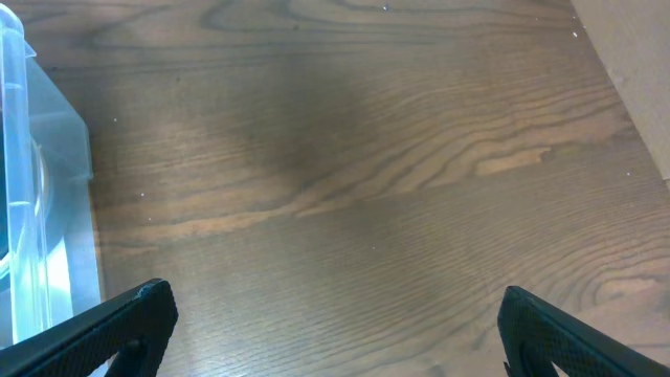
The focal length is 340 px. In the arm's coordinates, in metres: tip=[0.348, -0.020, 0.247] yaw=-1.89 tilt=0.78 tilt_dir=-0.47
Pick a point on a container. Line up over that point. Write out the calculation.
Container: at (31, 189)
Where the gripper would land: (292, 307)
Error right in the picture ≈ -0.168 m
Error up in the picture ≈ 0.067 m
Picture right, in the arm's axes = (cos(yaw), sin(yaw)) = (cos(-1.89), sin(-1.89)) = (-0.314, -0.949)
Picture up, in the arm's axes = (-sin(yaw), cos(yaw)) = (0.949, -0.314)
Move = error right · picture right + error up · picture up = -0.168 · (-0.314, -0.949) + 0.067 · (0.949, -0.314) = (0.116, 0.138) m
Target = tip + move = (0.348, -0.020) + (0.116, 0.138) = (0.464, 0.118) m
Distance to move = √(0.116² + 0.138²) = 0.180 m
Already lined up (within 0.02 m)? 0.180 ≥ 0.02, so no
